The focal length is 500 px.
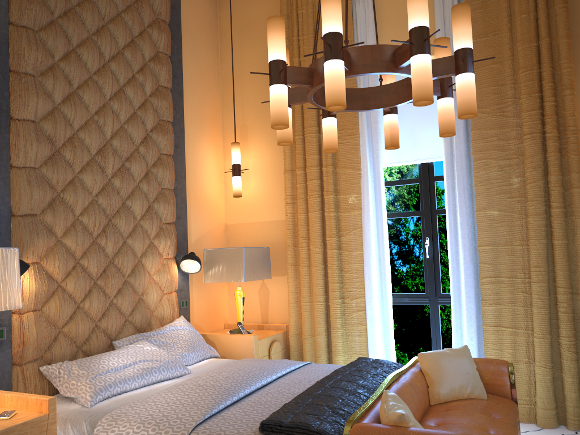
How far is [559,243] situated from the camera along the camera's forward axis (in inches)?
144

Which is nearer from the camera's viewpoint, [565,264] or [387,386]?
[387,386]

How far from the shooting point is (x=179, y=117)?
450 cm

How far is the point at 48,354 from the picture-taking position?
10.2 ft

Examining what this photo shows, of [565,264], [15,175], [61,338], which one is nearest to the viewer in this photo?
[15,175]

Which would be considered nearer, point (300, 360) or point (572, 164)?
point (572, 164)

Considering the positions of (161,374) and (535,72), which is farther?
(535,72)

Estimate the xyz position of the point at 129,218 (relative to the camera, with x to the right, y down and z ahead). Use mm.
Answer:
(-1213, -73, 3794)

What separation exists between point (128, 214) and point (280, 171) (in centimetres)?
165

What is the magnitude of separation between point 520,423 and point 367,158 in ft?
7.87

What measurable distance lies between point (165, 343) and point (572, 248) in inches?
122

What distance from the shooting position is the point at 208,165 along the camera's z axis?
4963 mm

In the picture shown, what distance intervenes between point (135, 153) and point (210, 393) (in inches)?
80.5

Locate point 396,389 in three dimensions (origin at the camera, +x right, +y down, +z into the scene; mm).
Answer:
(568, 867, 2688)

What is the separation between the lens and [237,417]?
2486 mm

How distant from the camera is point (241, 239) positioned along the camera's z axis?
5.08 m

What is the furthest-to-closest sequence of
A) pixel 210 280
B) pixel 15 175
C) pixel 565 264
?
pixel 210 280
pixel 565 264
pixel 15 175

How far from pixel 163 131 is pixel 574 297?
3.44 meters

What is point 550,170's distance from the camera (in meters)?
3.70

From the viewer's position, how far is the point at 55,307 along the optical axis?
10.4 feet

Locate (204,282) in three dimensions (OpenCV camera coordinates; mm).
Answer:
(-754, 477, 4411)

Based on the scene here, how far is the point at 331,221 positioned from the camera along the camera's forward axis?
4.44 meters

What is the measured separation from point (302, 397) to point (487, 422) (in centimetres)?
101
